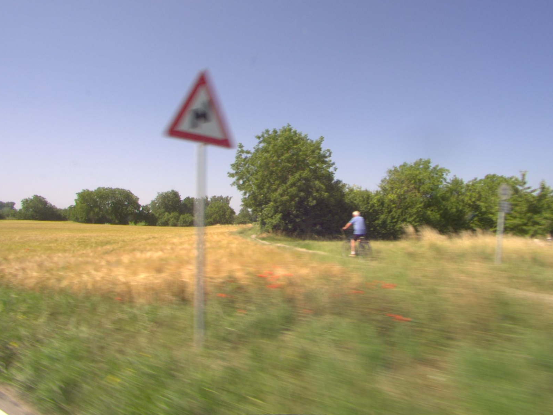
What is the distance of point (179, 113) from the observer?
10.6ft

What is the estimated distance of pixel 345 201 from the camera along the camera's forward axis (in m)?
37.2

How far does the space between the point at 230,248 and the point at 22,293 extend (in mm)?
5934

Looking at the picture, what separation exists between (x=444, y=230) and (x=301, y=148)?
65.7ft

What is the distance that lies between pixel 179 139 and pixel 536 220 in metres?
21.4

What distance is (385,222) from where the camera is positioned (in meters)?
36.2

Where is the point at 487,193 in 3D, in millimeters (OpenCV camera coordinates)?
(29606, -1874, 46894)

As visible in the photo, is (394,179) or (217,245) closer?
(217,245)

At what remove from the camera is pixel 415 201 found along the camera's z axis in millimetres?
38980

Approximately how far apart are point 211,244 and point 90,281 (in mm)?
7963

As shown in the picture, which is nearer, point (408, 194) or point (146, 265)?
point (146, 265)

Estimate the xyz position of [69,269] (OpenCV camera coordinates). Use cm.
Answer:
(-448, 130, 746)

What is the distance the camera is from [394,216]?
118ft

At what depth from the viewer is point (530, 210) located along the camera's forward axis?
19.5 meters

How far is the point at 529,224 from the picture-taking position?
20081 millimetres

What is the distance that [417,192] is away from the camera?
1554 inches

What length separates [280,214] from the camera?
29883 mm

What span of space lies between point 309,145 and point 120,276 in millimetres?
27788

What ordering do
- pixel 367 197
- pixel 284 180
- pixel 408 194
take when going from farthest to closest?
pixel 408 194 > pixel 367 197 > pixel 284 180

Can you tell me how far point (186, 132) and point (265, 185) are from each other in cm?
2781

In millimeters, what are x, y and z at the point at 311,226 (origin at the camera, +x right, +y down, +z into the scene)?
(3379, 1696, 32204)

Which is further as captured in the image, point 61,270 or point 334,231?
point 334,231

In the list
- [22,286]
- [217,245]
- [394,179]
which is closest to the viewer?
[22,286]
